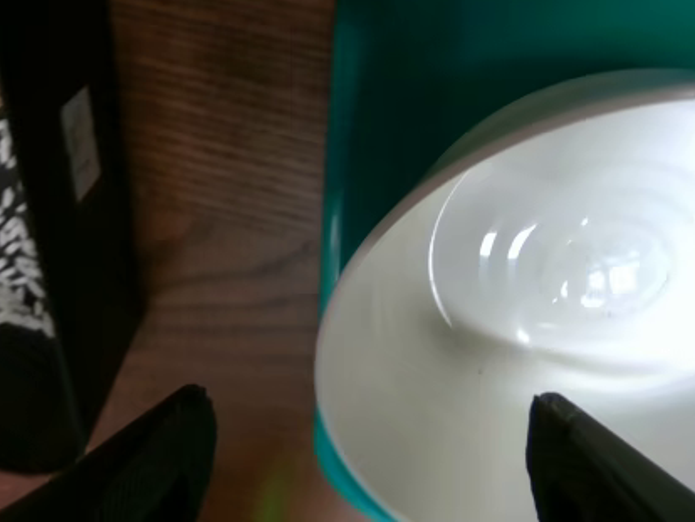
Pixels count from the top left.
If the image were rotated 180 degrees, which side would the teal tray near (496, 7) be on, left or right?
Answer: left
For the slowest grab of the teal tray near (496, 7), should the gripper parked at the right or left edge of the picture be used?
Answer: left
